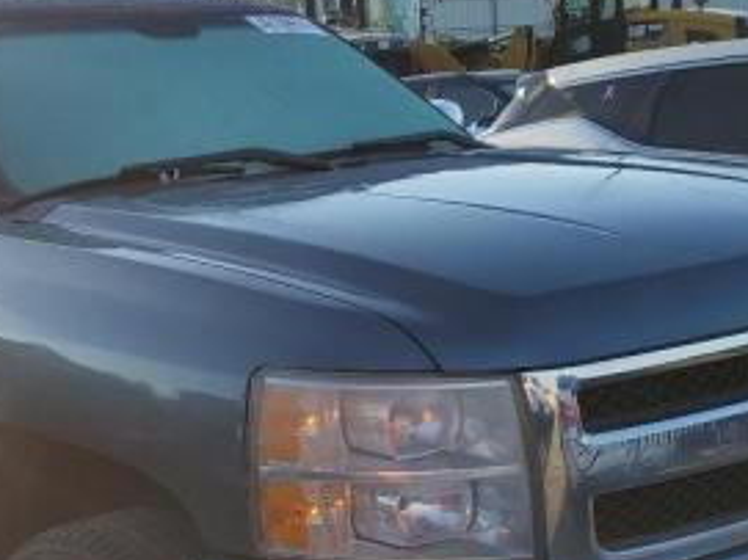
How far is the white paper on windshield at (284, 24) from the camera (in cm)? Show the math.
Opposite edges: (250, 24), (315, 25)
Real size: about 18.7 cm
Apparent size = sqrt((315 - 250)^2 + (25 - 24)^2) = 65 px
Focal length: about 1510 px
Distance from the camera = focal length * real size / apparent size = 1510 * 18.7 / 65 = 434.4 cm
